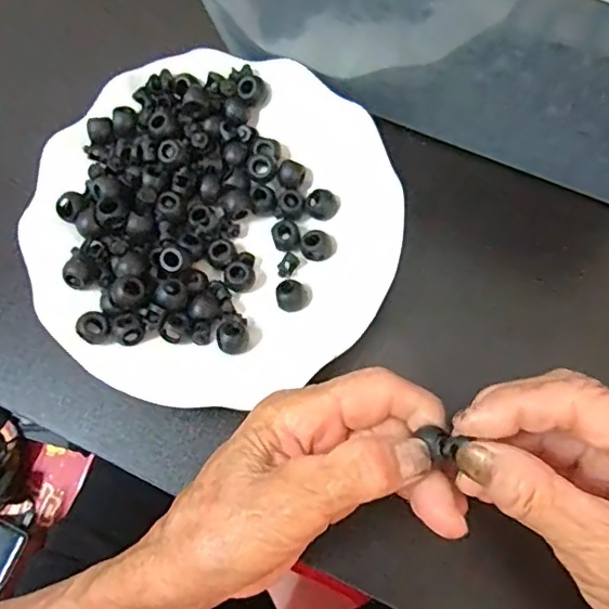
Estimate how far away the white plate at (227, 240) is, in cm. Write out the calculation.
Opposite edges: (16, 229), (403, 229)
Real size ≈ 19.4 cm
Size in pixels = 403 − 16 = 387 px
Focal length ≈ 610 px
Depth = focal length × real size / size in pixels = 610 × 19.4 / 387 = 30.6 cm
